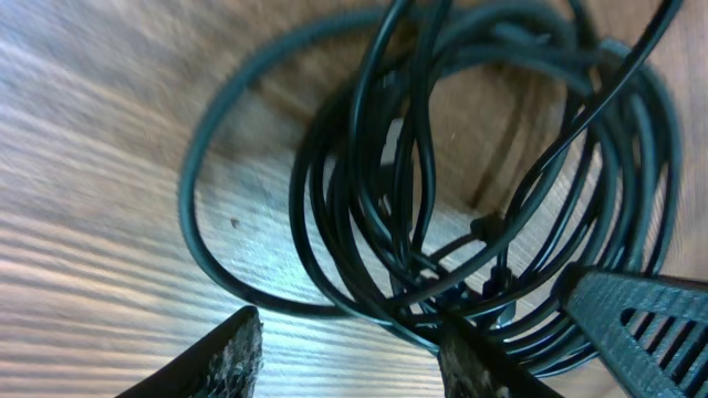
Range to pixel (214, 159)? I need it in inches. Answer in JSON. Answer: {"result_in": 3.8}
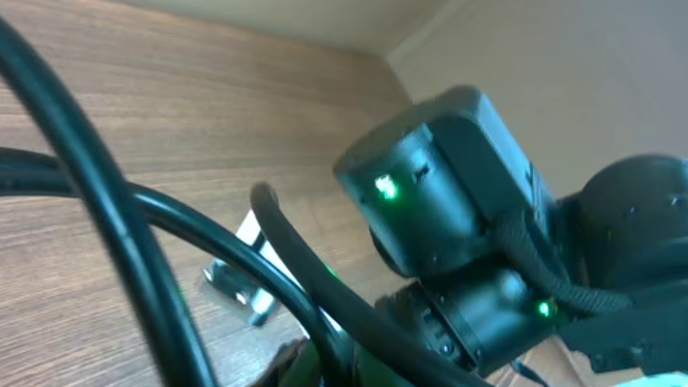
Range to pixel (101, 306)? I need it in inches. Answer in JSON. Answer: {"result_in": 13.5}
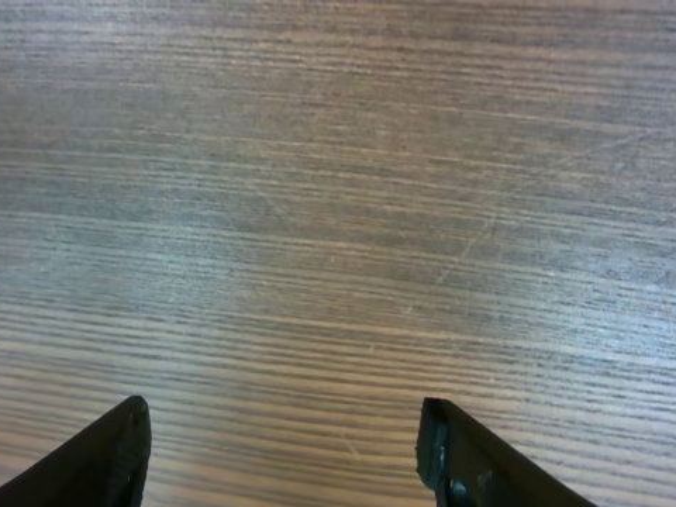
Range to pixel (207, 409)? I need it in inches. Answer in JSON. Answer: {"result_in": 8.1}
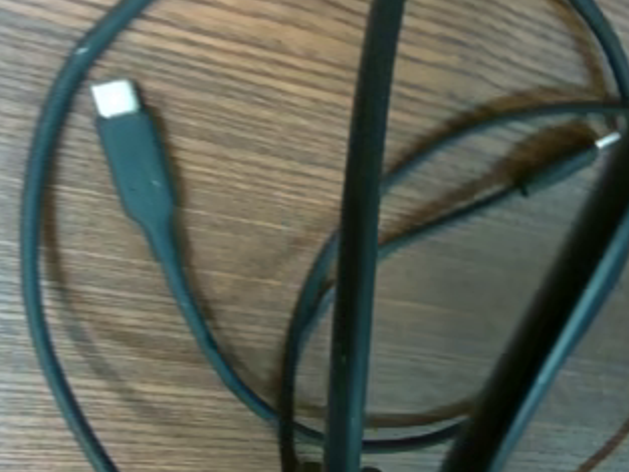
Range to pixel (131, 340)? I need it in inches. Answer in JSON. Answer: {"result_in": 6.5}
